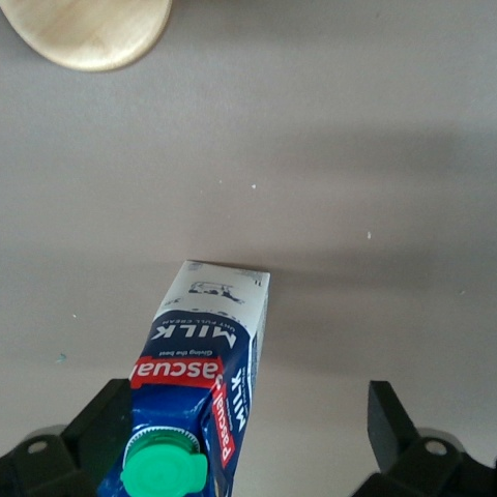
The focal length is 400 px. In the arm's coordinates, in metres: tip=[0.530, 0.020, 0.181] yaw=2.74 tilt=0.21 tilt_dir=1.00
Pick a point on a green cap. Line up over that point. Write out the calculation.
Green cap: pixel (165, 465)
Where the gripper would land: (271, 261)
Error right in the image: about -0.037 m
Error up in the image: about -0.026 m
Image right, in the arm's axes = (cos(yaw), sin(yaw)) = (cos(2.74), sin(2.74)) = (-0.920, 0.391)
Image up, in the arm's axes = (-sin(yaw), cos(yaw)) = (-0.391, -0.920)
Move = error right * image right + error up * image up = -0.037 * (-0.920, 0.391) + (-0.026) * (-0.391, -0.920) = (0.044, 0.009) m
New position = tip + move = (0.530, 0.020) + (0.044, 0.009) = (0.574, 0.029) m
Distance to move = sqrt(0.044^2 + 0.009^2) = 0.045 m
Lined up before moving (within 0.02 m)? 0.045 >= 0.02, so no
